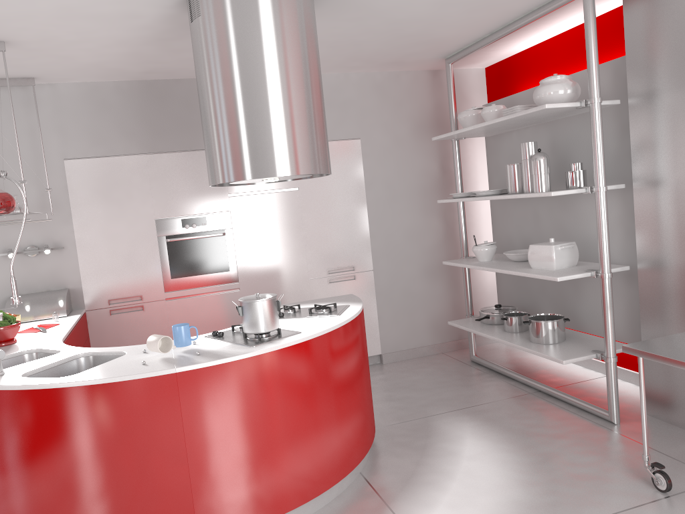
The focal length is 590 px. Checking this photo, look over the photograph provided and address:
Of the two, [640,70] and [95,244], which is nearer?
[640,70]

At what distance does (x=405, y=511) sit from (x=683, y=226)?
84.1 inches

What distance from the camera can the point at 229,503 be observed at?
2611mm

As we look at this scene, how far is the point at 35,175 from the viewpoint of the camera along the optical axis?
4.45 metres

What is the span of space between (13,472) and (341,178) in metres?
3.39

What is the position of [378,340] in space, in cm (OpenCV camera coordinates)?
(32, 76, 537)

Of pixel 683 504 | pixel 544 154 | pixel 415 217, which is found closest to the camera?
pixel 683 504

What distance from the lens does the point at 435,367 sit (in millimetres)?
5136

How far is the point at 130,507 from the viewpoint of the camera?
2.50 metres

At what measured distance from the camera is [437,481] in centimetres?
311

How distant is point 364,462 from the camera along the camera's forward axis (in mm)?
3379

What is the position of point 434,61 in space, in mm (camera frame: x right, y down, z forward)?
(784, -1663, 5059)

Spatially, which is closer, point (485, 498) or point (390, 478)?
point (485, 498)

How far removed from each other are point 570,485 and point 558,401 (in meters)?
1.19

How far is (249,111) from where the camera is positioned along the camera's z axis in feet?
9.17

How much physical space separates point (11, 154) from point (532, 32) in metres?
3.96

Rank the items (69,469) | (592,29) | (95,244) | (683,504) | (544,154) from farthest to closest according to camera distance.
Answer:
(95,244), (544,154), (592,29), (683,504), (69,469)

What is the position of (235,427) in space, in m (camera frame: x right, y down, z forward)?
(-0.47, 0.75, 2.61)

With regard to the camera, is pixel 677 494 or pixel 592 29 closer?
pixel 677 494

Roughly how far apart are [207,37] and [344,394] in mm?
1900

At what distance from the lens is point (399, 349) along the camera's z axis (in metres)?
5.44

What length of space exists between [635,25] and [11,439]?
383 cm

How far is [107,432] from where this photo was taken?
2.47 m
